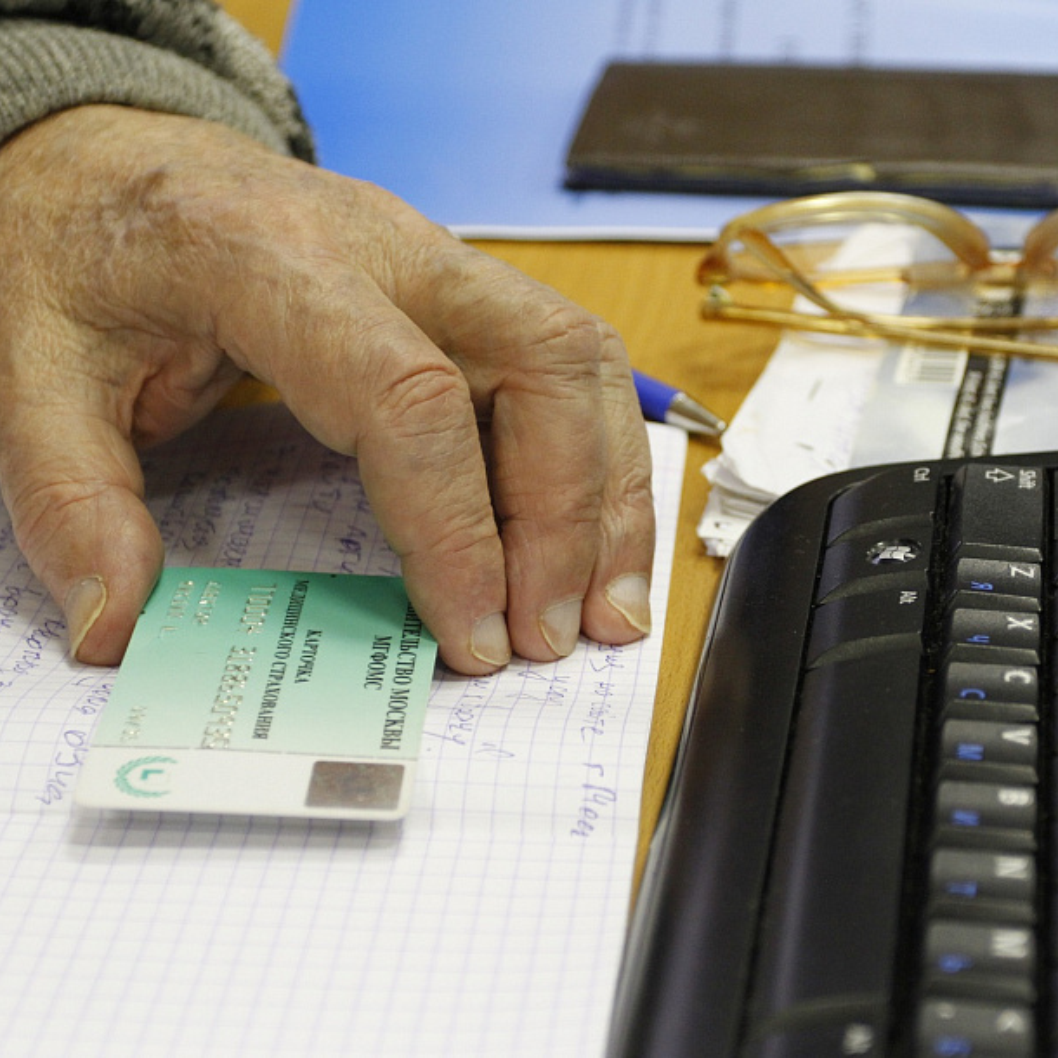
[request] What distance is the medical insurance policy card near x=264, y=699 from the camera at in centimeters?
[reply] Roughly 36.4cm.
[request] What's the depth of the shift key near x=999, y=512 in this frame in centimeters?
[reply] 37.9cm or so.
[request] Which is the far one, the dark leather folder or point x=576, y=332?
[reply] Farther: the dark leather folder
[request] Which is the more distant of point x=210, y=297 and the eyeglasses?
[reply] The eyeglasses is the farther one.
[request] Guess how far point x=1038, y=822 is from the lens. (in centimeters)
[reply] That's 32.6cm.
[request] Between the blue ballpoint pen and point x=500, y=78, which is at greater depth?
[reply] The farther one is point x=500, y=78.
[request] Could you tell me how far apart the medical insurance policy card near x=264, y=699 and the shift key near x=999, y=512 really are in centimeters?
[reply] About 13.4cm.
[request] How far do you reckon the blue ballpoint pen near x=675, y=408 is from the dark leather folder near x=831, y=130 in centimeters?
[reply] Close to 12.2cm.
